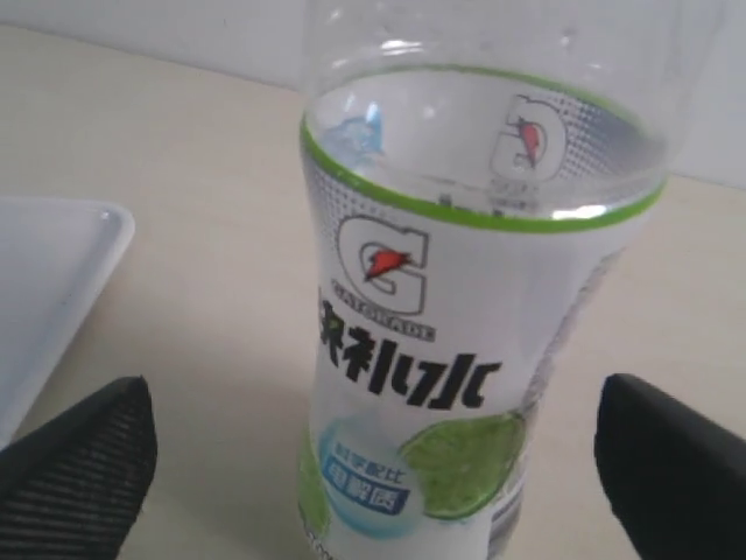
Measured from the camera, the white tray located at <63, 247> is 30.3 cm away.
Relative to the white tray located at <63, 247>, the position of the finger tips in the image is lower.
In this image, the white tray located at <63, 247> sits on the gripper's left.
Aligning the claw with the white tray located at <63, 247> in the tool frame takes 16.0 cm left and 2.8 cm down.
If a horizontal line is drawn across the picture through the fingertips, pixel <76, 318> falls above it.
